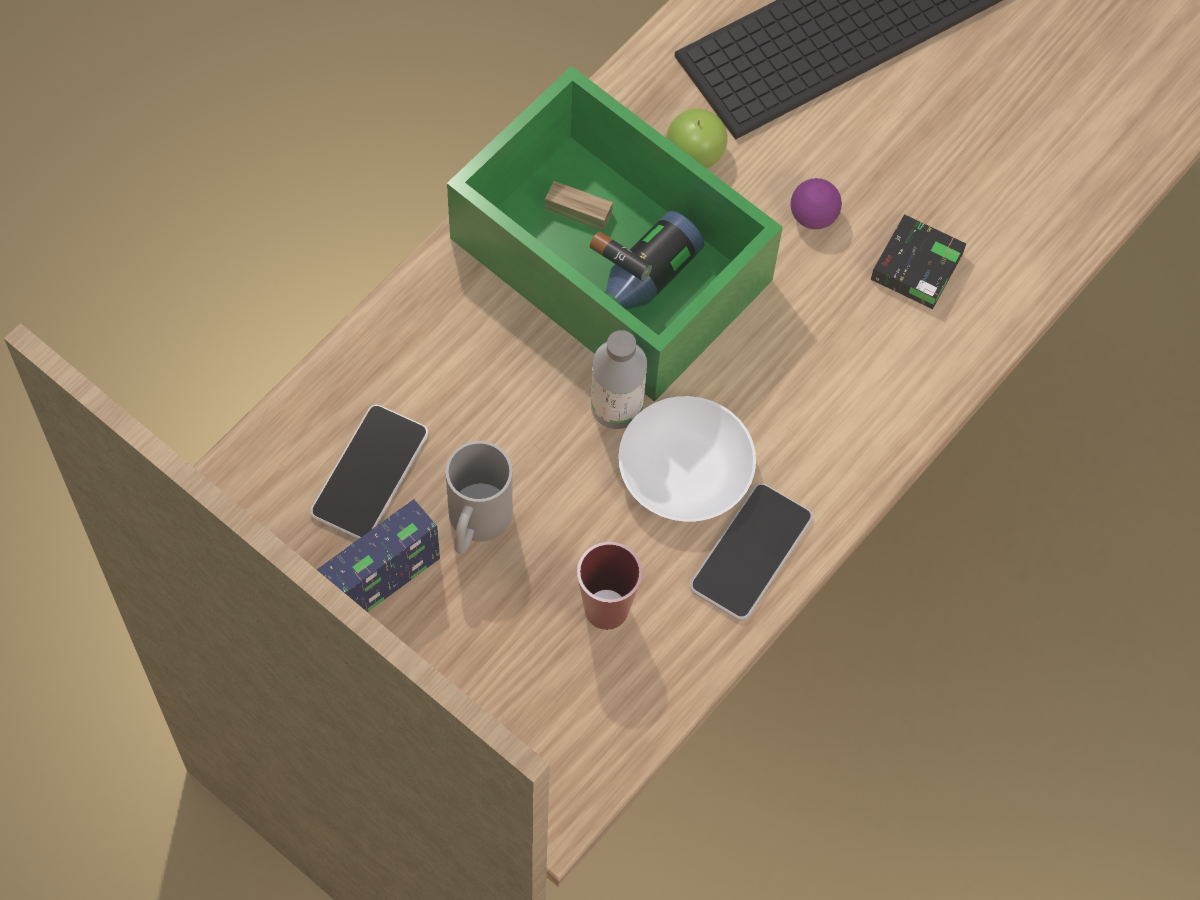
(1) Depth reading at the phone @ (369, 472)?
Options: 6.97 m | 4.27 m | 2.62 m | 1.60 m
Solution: 2.62 m
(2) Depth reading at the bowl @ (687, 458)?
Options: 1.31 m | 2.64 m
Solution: 2.64 m
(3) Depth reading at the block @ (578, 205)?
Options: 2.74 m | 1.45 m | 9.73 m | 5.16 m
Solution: 2.74 m
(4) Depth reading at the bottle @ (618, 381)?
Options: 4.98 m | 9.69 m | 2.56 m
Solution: 2.56 m
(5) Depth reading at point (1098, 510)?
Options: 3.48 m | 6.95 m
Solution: 3.48 m
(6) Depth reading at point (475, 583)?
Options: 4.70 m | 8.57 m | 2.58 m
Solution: 2.58 m
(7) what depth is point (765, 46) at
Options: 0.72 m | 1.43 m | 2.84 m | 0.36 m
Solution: 2.84 m
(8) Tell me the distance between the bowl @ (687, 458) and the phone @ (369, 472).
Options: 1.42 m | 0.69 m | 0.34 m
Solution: 0.34 m
